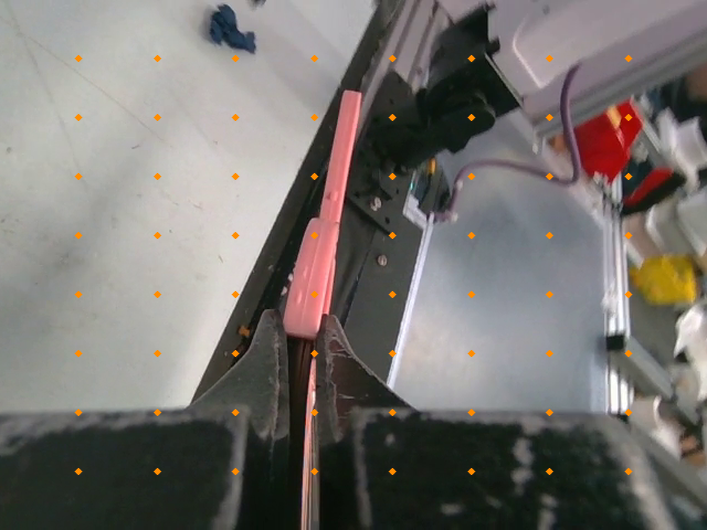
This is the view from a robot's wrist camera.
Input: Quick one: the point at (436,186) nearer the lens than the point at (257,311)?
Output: no
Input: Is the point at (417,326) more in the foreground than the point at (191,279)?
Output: no
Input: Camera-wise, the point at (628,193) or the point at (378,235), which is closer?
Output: the point at (378,235)
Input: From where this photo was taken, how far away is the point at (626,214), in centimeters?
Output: roughly 96.2 centimeters
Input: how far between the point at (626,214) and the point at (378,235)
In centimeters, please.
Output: roughly 72.7 centimeters
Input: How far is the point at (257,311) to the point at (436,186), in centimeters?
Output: roughly 28.1 centimeters
